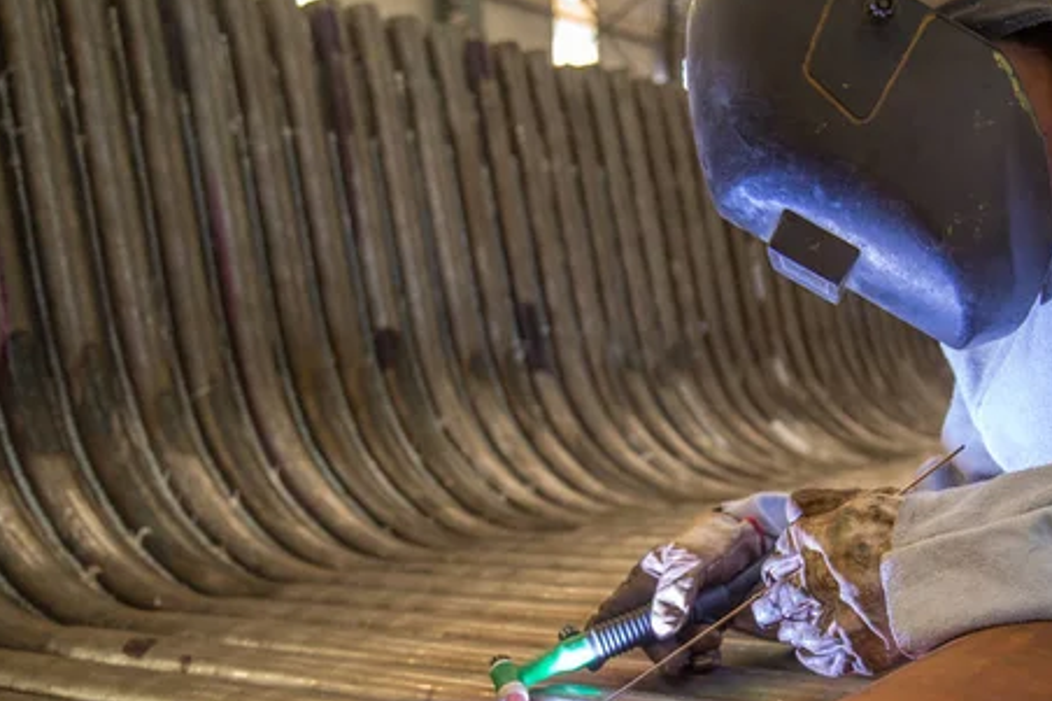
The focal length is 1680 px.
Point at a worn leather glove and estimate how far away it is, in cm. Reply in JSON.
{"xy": [694, 574], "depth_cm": 98.1}
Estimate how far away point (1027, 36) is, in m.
0.91
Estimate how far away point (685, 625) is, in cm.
99.6
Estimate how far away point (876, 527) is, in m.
0.83
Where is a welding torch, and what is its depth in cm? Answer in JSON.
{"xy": [608, 641], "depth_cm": 98.7}
